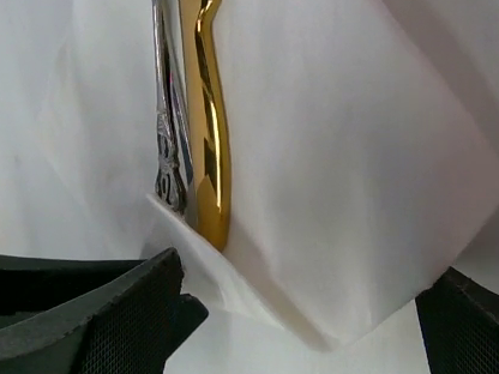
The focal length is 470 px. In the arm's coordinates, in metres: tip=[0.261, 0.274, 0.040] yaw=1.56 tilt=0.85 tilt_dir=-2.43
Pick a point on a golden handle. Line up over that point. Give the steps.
Golden handle: at (209, 124)
Where the gripper would land: (340, 241)
Gap right in the image ~ -0.059 m
Gap up in the image ~ 0.038 m
Image right, in the arm's axes = (cos(yaw), sin(yaw)) = (cos(1.56), sin(1.56)) = (0.011, 1.000)
Image up, in the arm's axes = (-sin(yaw), cos(yaw)) = (-1.000, 0.011)
Move = gap right * image right + gap up * image up = -0.059 * (0.011, 1.000) + 0.038 * (-1.000, 0.011) = (-0.039, -0.059) m
New position = tip + move = (0.261, 0.274) + (-0.039, -0.059) = (0.222, 0.215) m
Length of the move = sqrt((-0.039)**2 + (-0.059)**2) = 0.071 m
Lined up already (within 0.02 m)? 0.071 >= 0.02, so no
